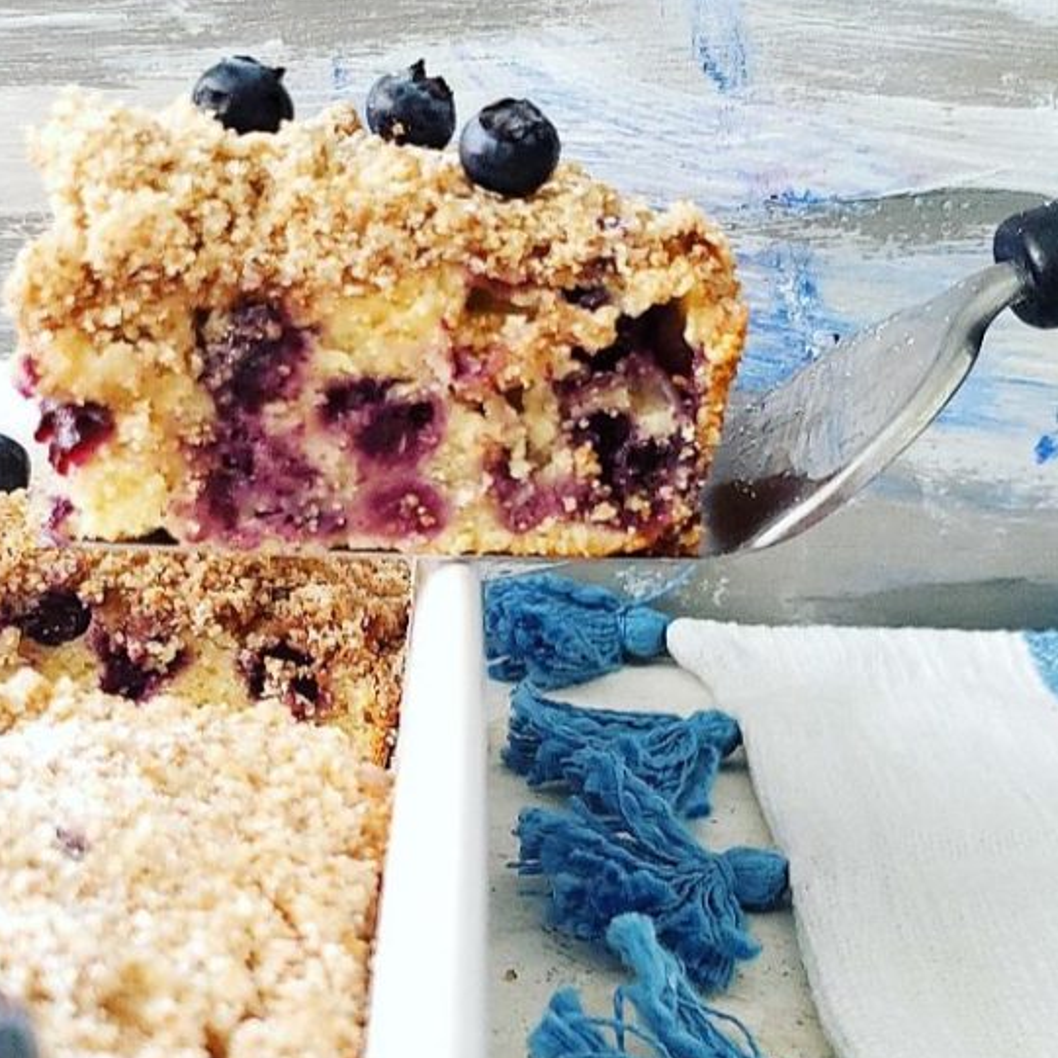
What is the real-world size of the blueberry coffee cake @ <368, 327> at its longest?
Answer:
Probably 3.0 inches.
